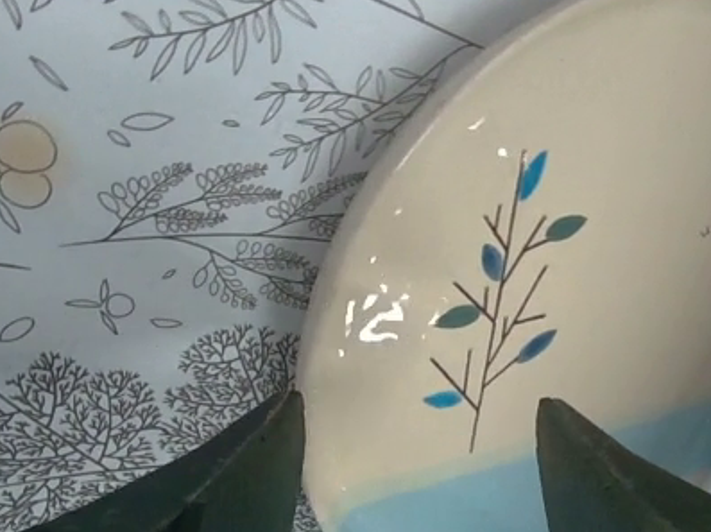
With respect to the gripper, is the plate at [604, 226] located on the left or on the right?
right
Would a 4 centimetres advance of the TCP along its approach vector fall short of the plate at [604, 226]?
yes
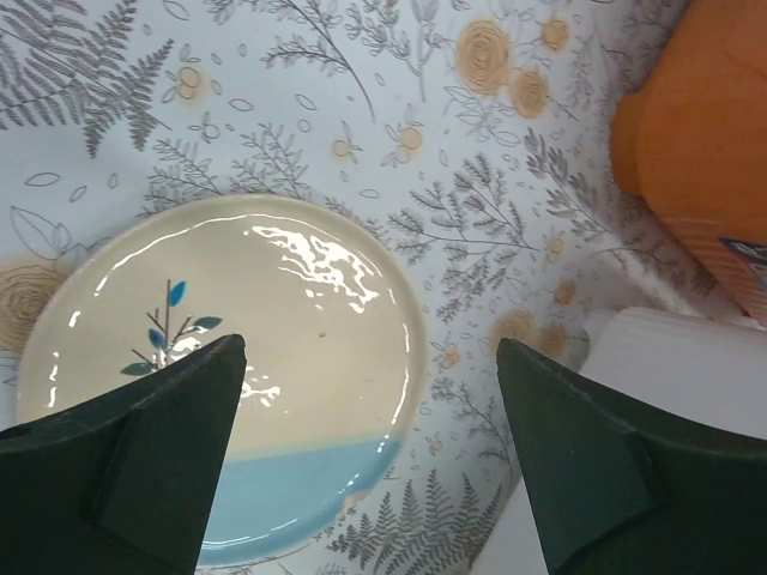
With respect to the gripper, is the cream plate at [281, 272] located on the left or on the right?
left
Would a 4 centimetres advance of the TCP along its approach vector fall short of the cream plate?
yes
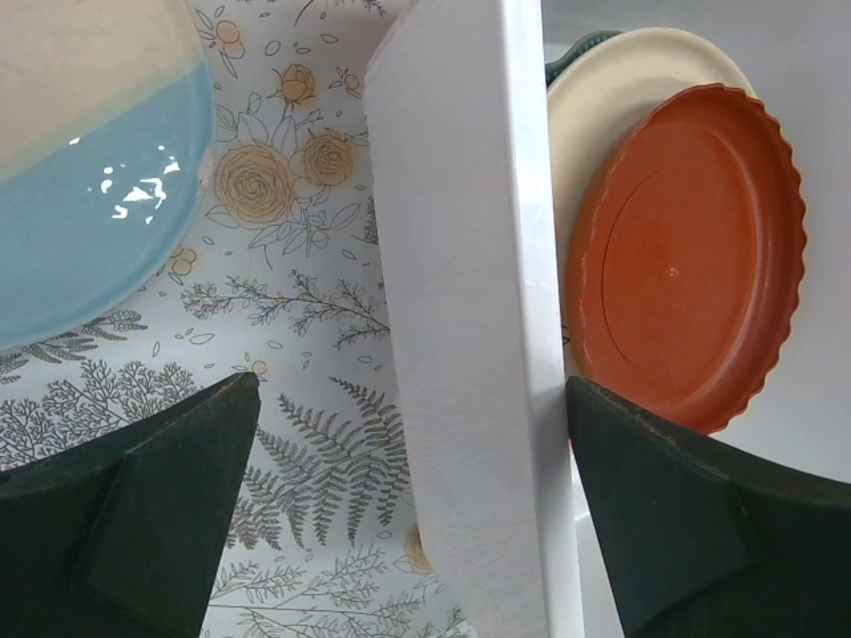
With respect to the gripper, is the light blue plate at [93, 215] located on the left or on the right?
left
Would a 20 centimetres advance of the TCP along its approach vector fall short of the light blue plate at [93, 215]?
no
